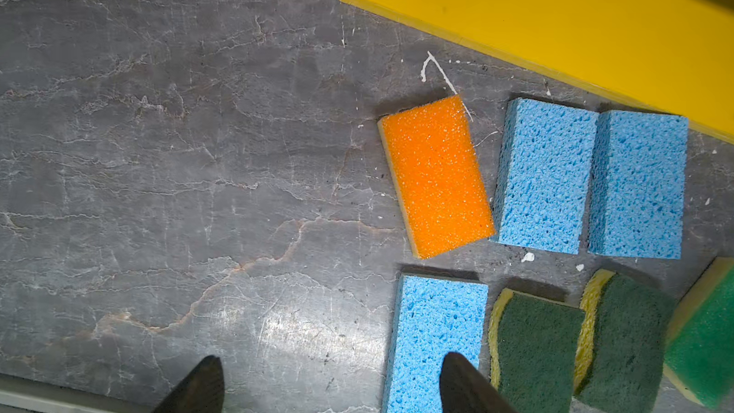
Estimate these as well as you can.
For someone facing the camera, would it be right to tell them the thick yellow foam block at (665, 41) is on their left compared to the orange-topped sponge at (426, 139)?
=> yes
To crop this photo so the orange-topped sponge at (426, 139) is cut out but the thick yellow foam block at (665, 41) stays in, which side should be trimmed: left or right?
=> left
